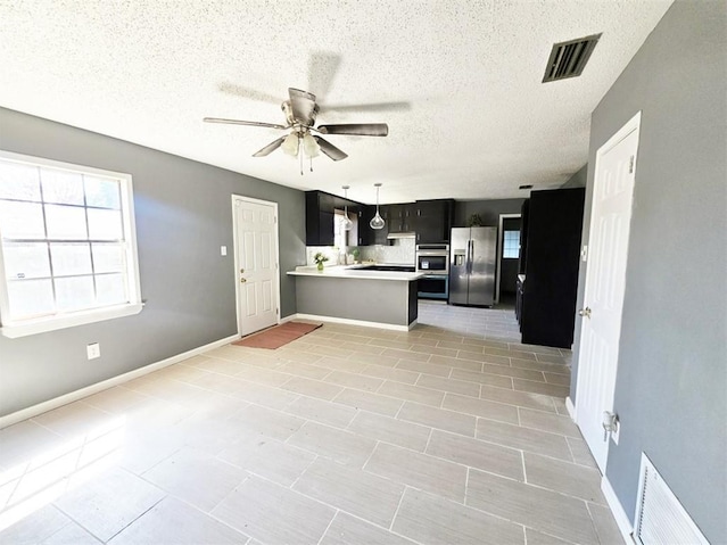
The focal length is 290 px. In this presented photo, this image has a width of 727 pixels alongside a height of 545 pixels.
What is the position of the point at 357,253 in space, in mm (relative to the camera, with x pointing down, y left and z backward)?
(-518, 155, -7742)

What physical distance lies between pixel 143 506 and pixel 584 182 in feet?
16.9

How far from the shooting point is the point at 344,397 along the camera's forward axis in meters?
2.58

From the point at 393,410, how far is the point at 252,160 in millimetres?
3142

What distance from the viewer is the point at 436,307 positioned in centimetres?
619

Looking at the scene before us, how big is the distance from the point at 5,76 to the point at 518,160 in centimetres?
441

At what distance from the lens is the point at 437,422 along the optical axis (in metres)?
2.22

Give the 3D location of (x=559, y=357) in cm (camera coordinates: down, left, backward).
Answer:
(103, -236, -348)

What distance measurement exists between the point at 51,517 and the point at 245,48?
8.48 feet

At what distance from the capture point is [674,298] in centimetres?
110

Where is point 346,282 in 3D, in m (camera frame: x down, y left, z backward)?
(0.18, 0.30, -4.98)

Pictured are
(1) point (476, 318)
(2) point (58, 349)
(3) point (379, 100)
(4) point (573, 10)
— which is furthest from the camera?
(1) point (476, 318)

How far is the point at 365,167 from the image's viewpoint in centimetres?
378

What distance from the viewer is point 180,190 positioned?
3298mm

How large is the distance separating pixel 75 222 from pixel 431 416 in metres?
3.49

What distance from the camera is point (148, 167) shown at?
118 inches

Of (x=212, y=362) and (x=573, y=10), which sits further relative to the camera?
(x=212, y=362)

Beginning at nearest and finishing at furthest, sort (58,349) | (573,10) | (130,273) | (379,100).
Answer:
(573,10) → (379,100) → (58,349) → (130,273)

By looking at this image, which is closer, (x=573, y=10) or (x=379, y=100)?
(x=573, y=10)

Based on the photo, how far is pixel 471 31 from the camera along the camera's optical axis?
1384mm

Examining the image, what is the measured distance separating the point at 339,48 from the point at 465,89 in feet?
2.91

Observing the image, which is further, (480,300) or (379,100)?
(480,300)

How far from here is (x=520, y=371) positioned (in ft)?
10.1
